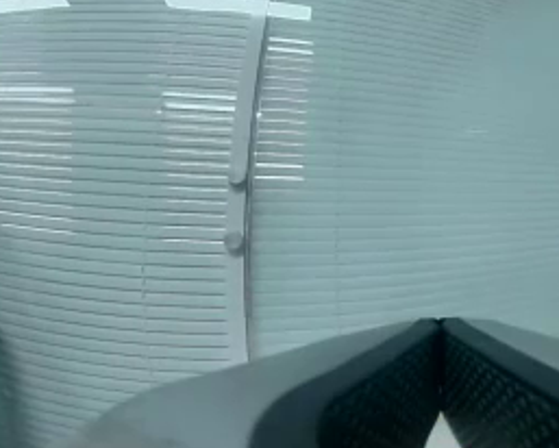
The distance from the camera to pixel (490,312) is 56 centimetres.
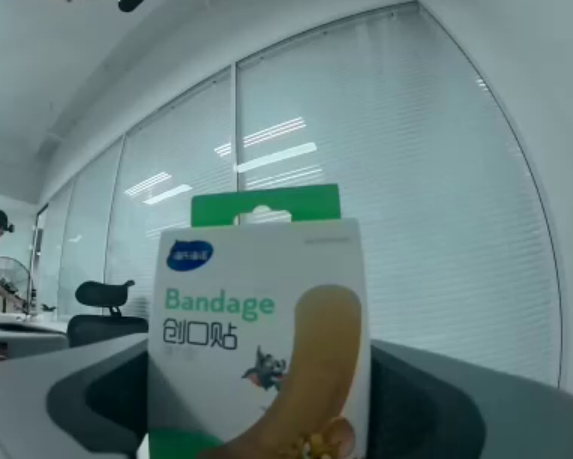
The distance from the camera to pixel (212,62) is 117 centimetres.
